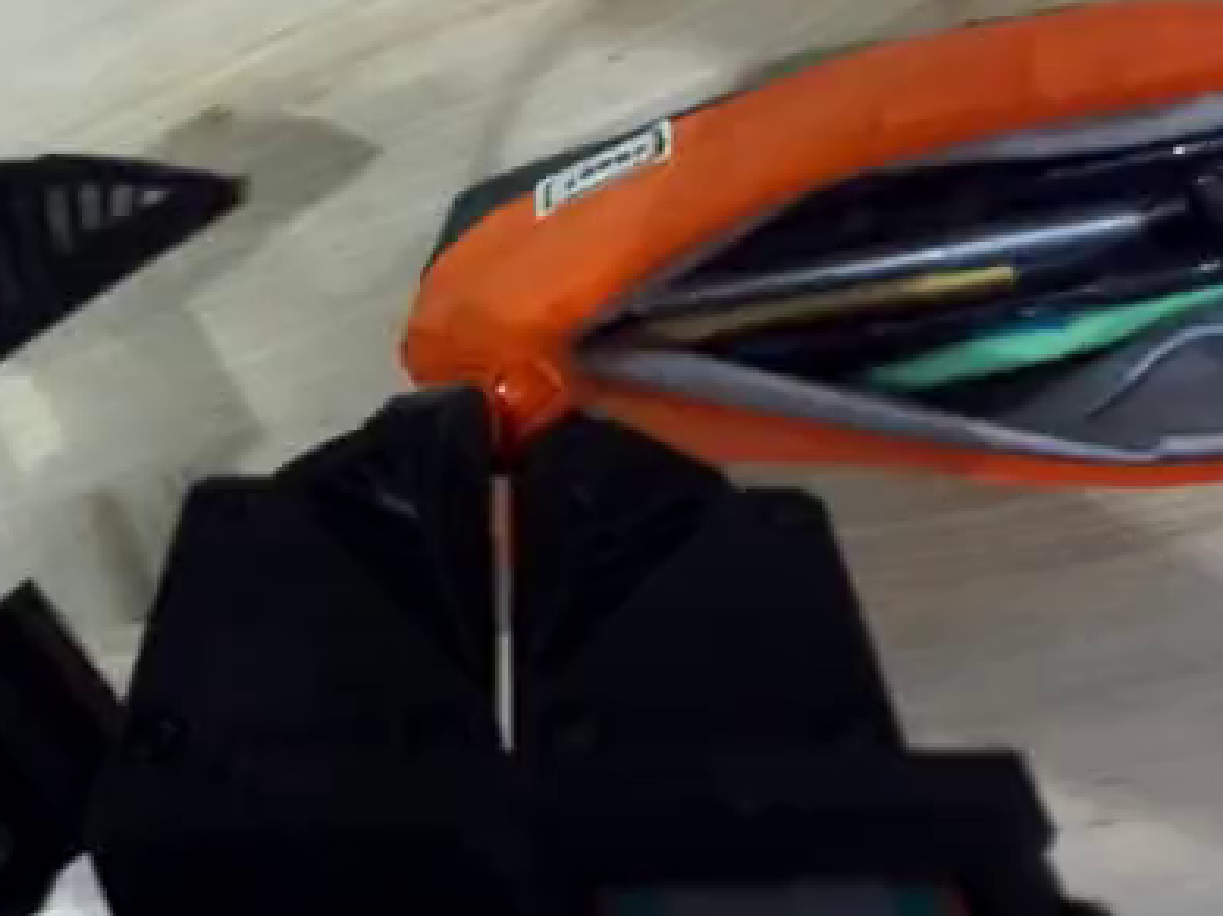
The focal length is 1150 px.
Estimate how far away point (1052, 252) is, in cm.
26.9
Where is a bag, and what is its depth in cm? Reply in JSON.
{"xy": [744, 208], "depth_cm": 22.8}
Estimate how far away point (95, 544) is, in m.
0.380
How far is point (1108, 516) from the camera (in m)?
0.310
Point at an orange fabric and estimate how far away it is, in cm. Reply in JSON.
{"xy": [932, 92], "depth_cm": 23.1}
